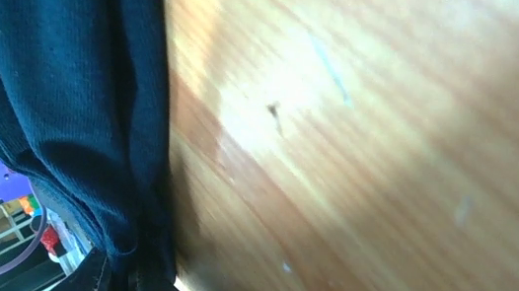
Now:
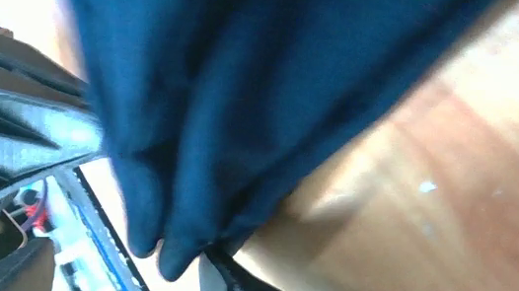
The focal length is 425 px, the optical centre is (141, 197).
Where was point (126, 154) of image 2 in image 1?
moved
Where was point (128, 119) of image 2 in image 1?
moved
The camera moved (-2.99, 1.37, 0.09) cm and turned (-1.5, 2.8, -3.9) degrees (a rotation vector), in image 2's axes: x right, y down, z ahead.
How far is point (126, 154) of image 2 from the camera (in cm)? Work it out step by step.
Same point in image 1: it moved, so can't triangulate
Estimated depth: about 11.8 cm
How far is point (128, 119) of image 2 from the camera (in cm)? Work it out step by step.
Same point in image 1: it moved, so can't triangulate
Estimated depth: about 11.0 cm
